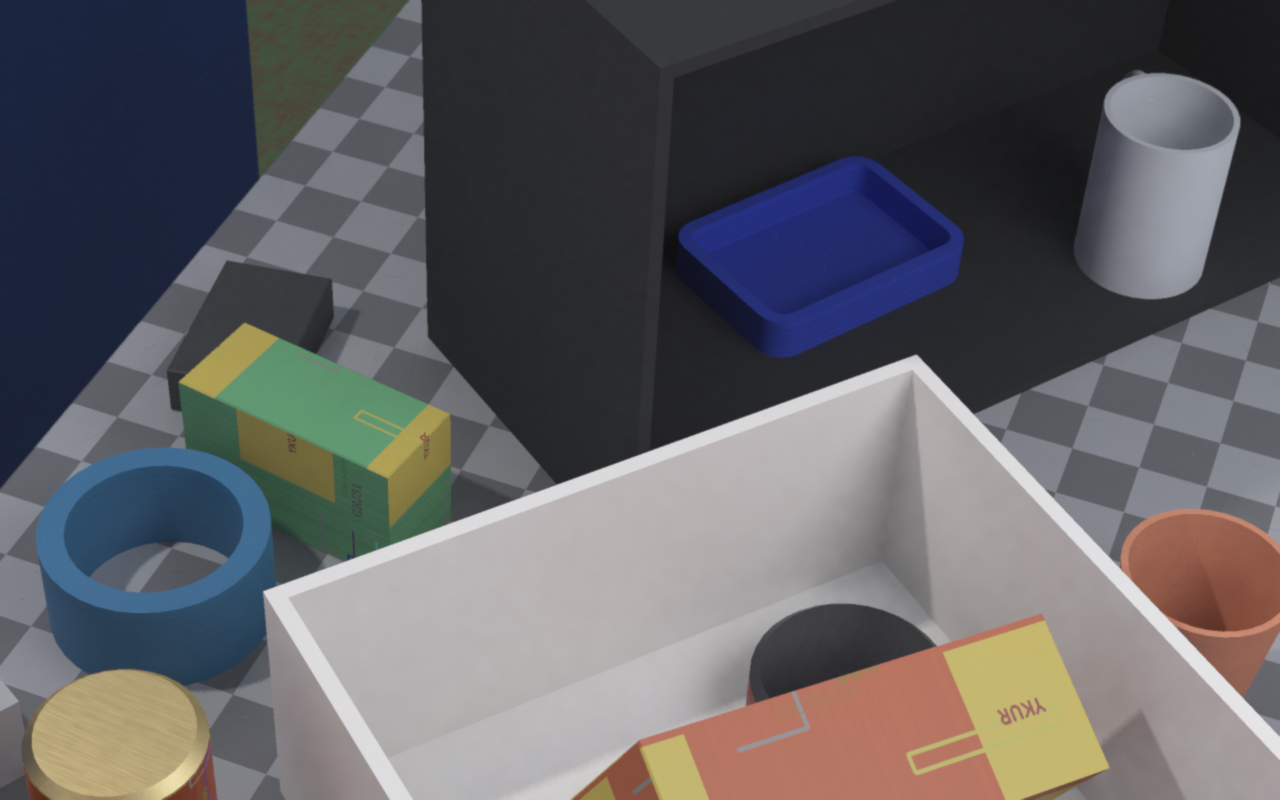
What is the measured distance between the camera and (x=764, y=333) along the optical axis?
1.21 meters

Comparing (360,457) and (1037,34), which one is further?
(1037,34)

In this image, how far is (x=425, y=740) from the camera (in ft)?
3.39

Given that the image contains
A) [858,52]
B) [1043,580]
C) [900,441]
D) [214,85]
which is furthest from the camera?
[214,85]

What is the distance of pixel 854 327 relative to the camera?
4.059 feet

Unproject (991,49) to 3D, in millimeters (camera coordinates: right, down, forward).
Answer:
(191, -191, 1344)

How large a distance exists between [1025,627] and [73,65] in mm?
843

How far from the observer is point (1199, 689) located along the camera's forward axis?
36.55 inches

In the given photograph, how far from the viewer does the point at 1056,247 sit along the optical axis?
129.2cm

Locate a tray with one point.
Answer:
(818, 255)

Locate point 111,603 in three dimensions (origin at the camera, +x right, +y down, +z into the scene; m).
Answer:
(-0.219, 0.084, 1.024)

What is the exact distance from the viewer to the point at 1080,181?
1335mm

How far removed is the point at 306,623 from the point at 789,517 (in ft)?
0.75

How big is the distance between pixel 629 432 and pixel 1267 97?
1.632 ft

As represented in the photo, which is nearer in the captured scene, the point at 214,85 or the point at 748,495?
the point at 748,495

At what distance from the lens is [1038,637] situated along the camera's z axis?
0.93 metres

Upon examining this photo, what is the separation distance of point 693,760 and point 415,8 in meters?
0.69

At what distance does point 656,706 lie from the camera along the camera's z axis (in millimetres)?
1054
